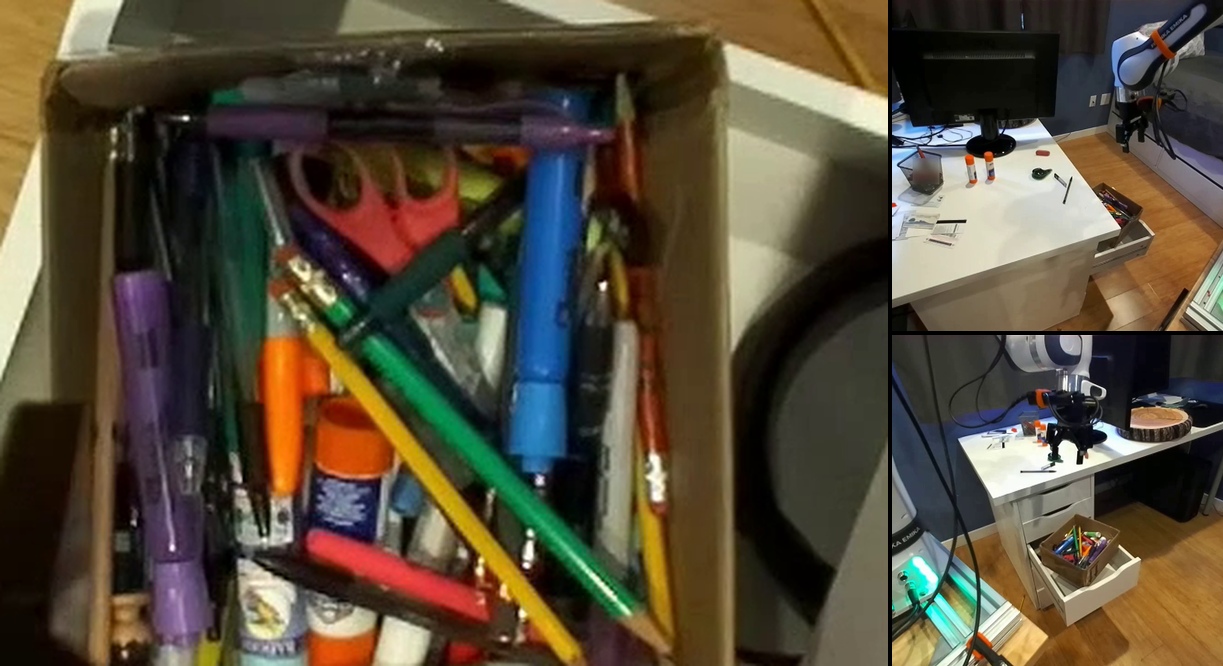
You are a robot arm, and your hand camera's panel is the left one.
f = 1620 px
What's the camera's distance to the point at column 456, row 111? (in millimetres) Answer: ~502 mm
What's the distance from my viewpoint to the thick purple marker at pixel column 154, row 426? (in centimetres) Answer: ~49.4 cm
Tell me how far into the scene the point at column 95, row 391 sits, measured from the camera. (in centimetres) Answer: ~50.7 cm
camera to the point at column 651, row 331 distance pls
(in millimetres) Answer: ~530 mm
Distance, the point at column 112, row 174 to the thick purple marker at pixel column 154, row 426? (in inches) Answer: ~3.3 in
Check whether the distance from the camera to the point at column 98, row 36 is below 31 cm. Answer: no
